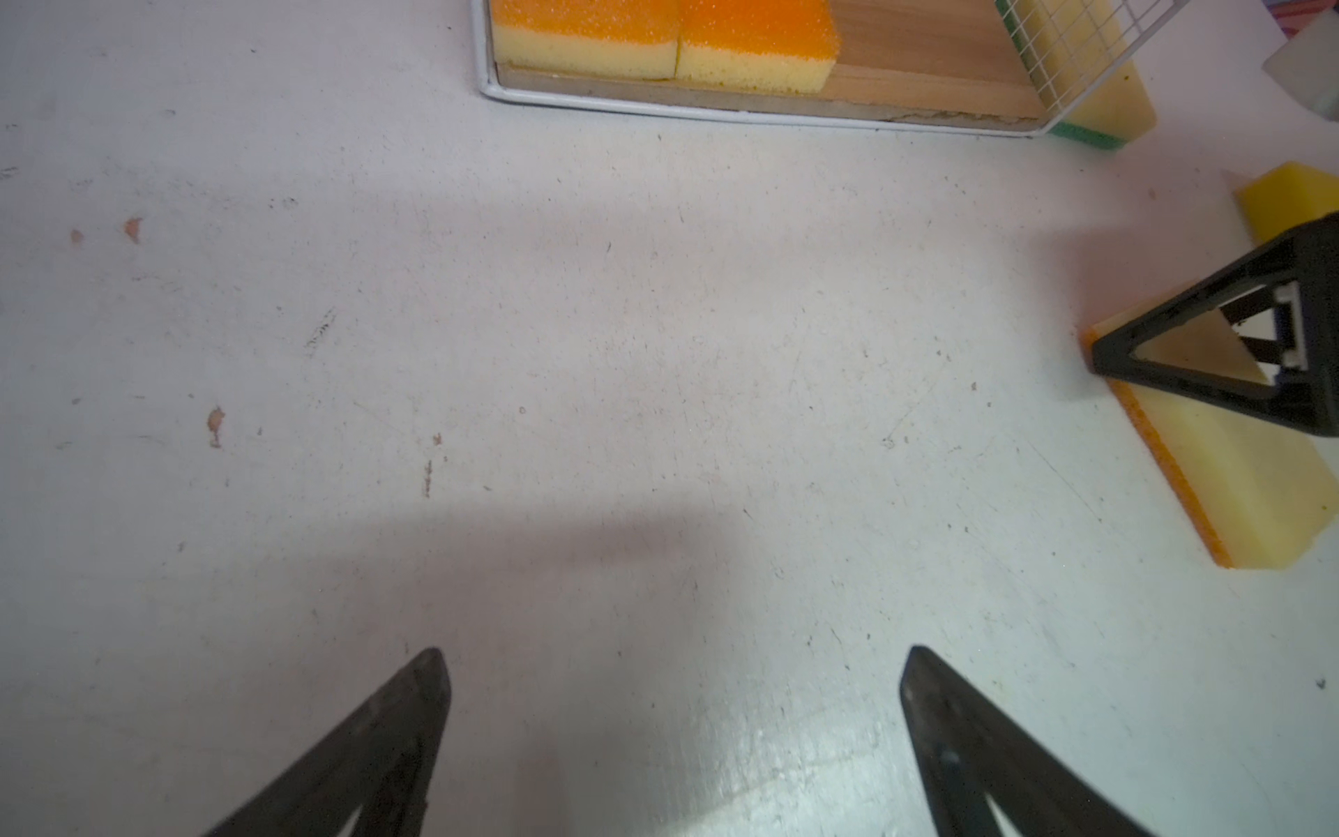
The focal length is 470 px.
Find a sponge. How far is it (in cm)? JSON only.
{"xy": [616, 39], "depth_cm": 17.2}
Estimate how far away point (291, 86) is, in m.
0.164
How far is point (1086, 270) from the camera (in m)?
0.249
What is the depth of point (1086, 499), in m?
0.202
